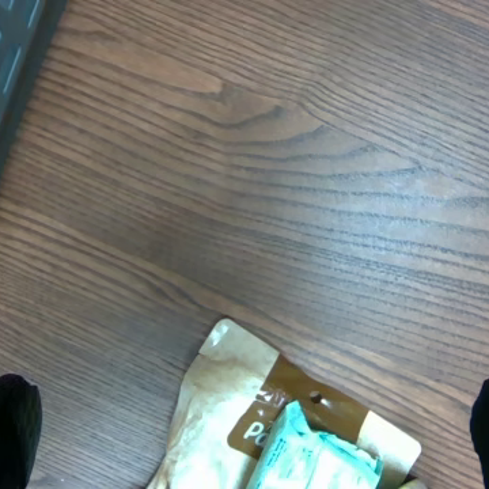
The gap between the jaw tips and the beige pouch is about 18 cm.
